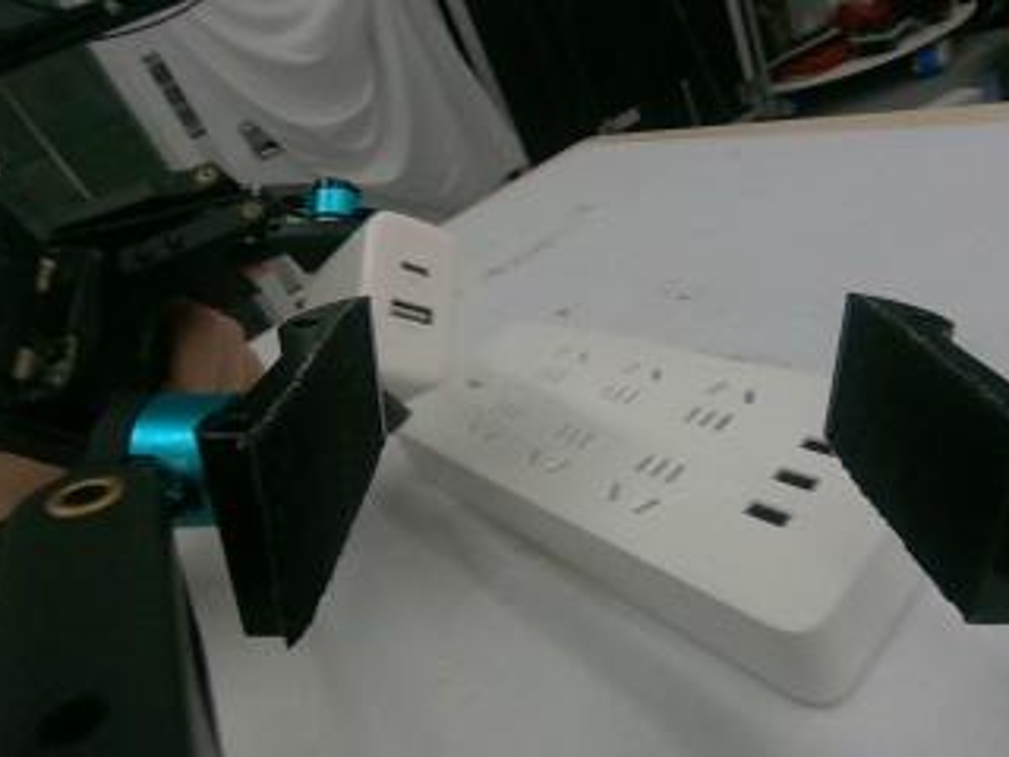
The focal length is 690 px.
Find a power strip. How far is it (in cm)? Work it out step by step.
Position in the image: (632, 449)
Edge pixels: (612, 584), (741, 363)
Apparent span = √((741 - 612)² + (584 - 363)²) = 256 px
Physical span ≈ 8.8 cm
Depth = focal length · physical span / apparent span = 690 · 8.8 / 256 = 23.7 cm
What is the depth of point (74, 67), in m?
1.58
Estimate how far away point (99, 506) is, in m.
0.07
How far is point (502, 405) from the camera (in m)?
0.28
